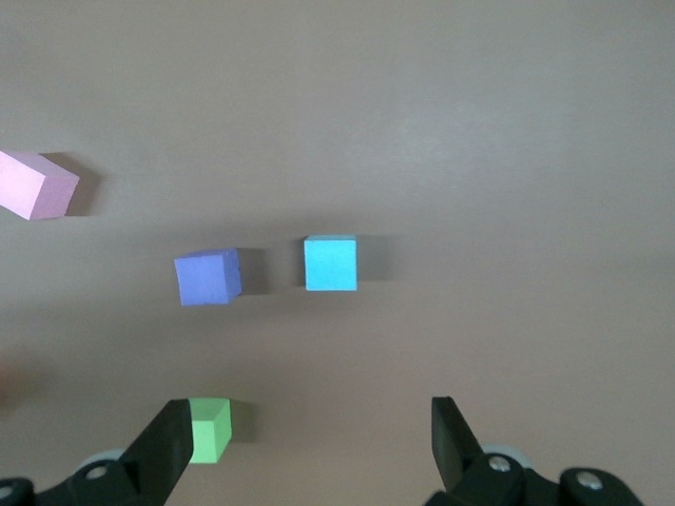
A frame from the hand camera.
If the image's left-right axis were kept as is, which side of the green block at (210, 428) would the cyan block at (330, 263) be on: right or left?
Right.

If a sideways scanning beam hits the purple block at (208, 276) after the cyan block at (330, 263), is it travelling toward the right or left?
Left.

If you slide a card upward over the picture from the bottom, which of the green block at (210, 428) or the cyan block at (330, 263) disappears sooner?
The green block.

